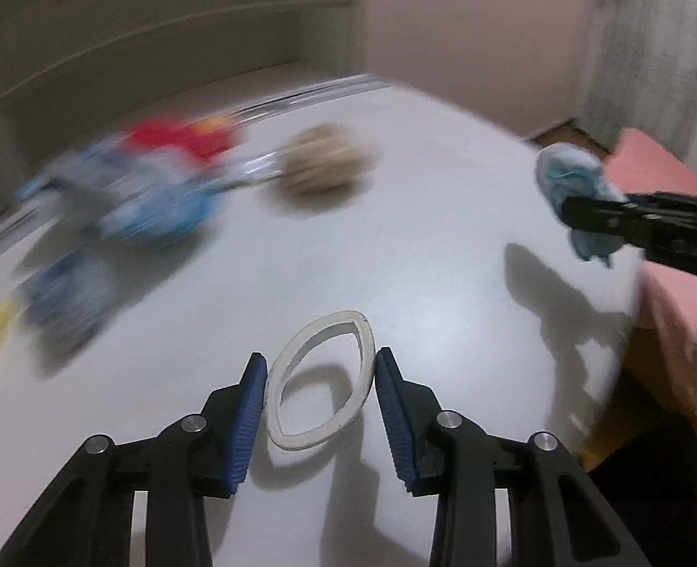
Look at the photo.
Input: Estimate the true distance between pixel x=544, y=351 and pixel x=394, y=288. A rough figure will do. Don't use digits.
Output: Ninety-four millimetres
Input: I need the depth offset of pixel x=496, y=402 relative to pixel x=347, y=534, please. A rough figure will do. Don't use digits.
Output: Thirty-nine millimetres
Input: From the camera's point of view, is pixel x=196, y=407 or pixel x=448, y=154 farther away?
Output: Pixel x=448, y=154
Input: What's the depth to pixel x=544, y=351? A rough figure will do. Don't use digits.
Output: One hundred sixty-two millimetres
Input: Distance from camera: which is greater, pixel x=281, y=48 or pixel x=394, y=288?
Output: Pixel x=281, y=48
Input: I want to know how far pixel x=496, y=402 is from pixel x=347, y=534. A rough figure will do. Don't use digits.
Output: Ninety millimetres
